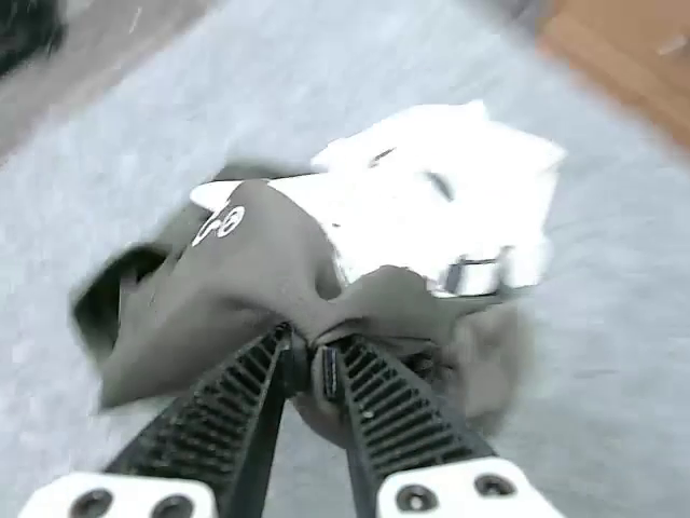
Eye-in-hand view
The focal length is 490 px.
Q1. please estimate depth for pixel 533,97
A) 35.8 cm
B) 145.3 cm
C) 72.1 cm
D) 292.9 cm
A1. A)

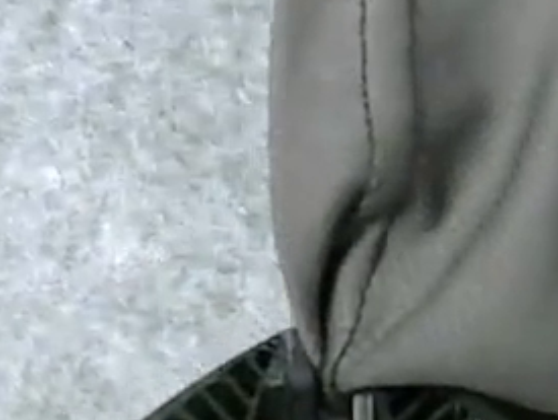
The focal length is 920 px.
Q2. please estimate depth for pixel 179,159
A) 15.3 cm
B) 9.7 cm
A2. A)

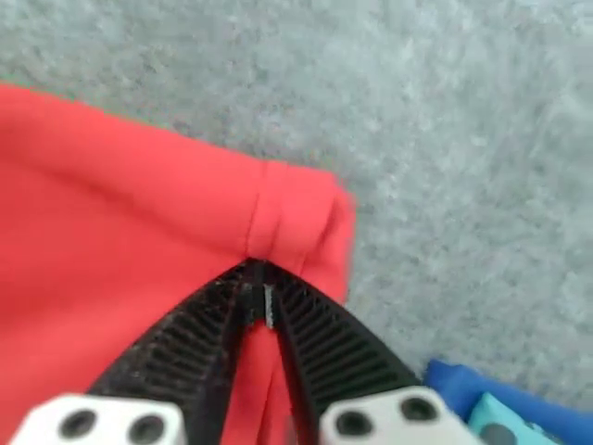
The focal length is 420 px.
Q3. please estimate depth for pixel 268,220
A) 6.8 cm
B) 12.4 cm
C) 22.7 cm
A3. B)

